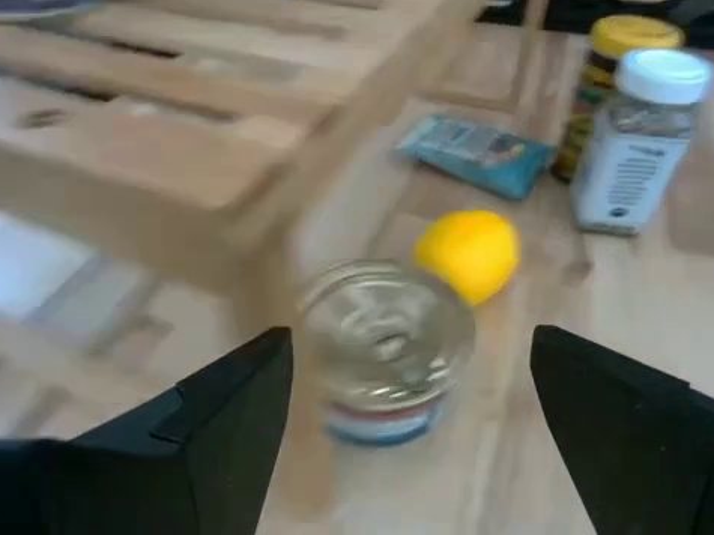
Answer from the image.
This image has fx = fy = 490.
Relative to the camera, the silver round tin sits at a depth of 22.4 centimetres.
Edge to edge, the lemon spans 5.3 centimetres.
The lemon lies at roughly 26.2 centimetres from the camera.
